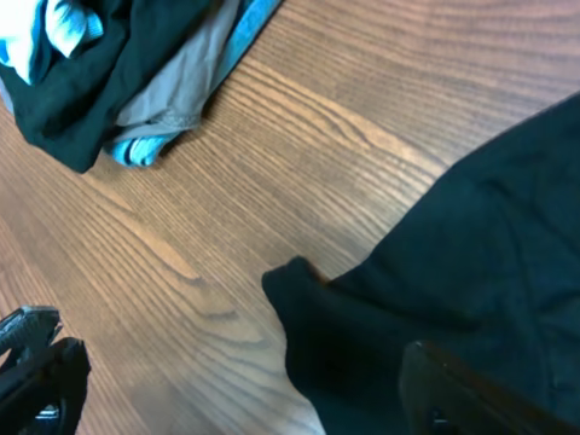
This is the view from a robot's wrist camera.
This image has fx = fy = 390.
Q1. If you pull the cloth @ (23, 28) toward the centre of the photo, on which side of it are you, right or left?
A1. right

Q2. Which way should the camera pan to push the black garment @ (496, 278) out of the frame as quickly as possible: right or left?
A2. left

